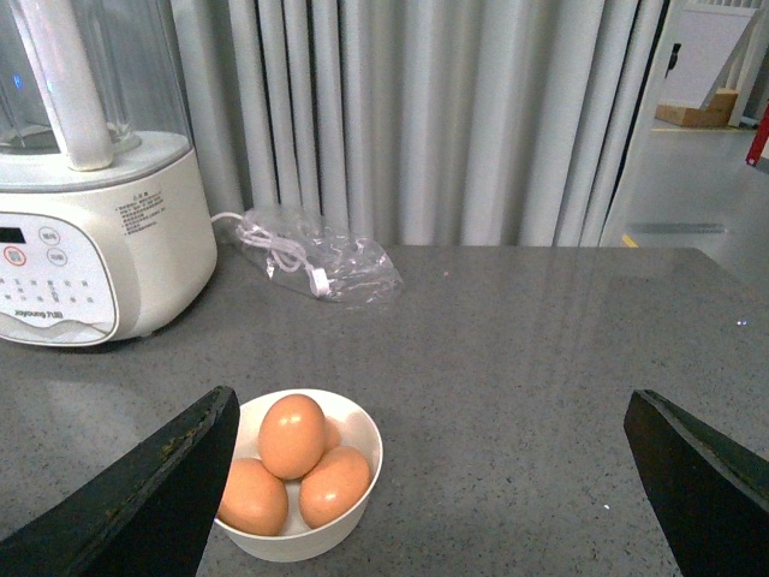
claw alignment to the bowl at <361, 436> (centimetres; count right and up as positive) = [-3, -19]
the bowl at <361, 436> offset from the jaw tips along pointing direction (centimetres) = 17
